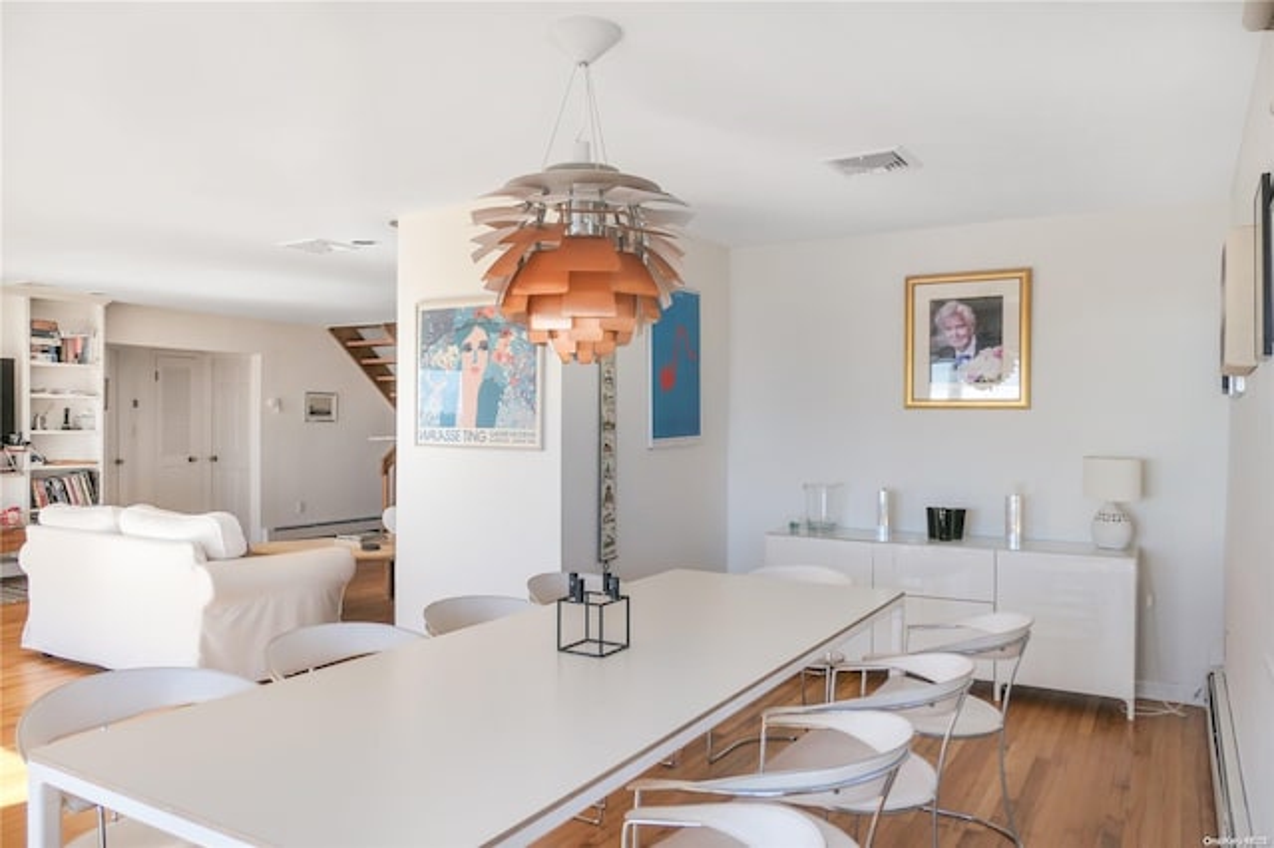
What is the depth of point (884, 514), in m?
5.207
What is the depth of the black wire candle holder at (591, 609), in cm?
265.2
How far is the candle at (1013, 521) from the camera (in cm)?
479.7
